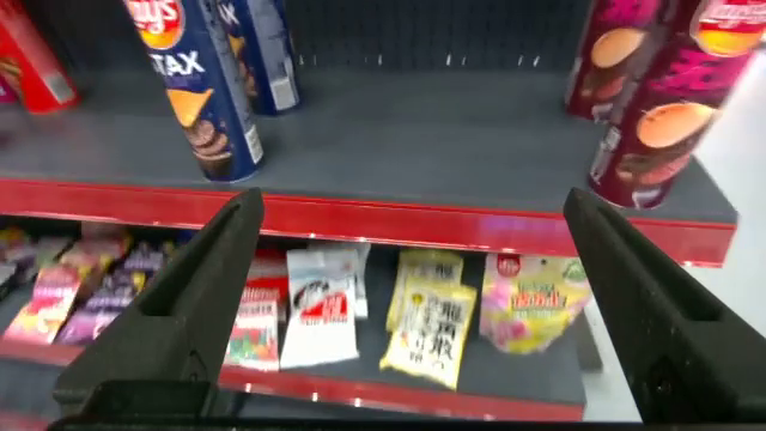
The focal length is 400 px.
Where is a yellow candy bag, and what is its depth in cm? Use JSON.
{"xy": [424, 353], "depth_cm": 68.0}
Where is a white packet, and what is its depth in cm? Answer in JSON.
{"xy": [320, 339], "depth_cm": 70.8}
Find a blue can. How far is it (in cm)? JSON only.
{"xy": [180, 24], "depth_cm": 28.5}
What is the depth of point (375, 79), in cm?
56.5
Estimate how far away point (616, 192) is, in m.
0.333
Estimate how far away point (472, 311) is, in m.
0.746
